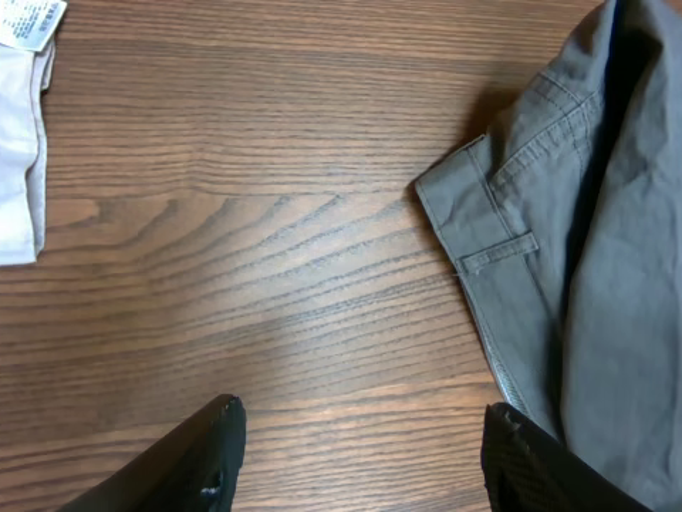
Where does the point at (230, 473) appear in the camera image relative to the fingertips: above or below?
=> Below.
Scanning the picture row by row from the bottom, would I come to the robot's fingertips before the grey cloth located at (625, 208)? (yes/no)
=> Yes.
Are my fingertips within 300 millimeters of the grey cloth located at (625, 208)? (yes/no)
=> Yes.
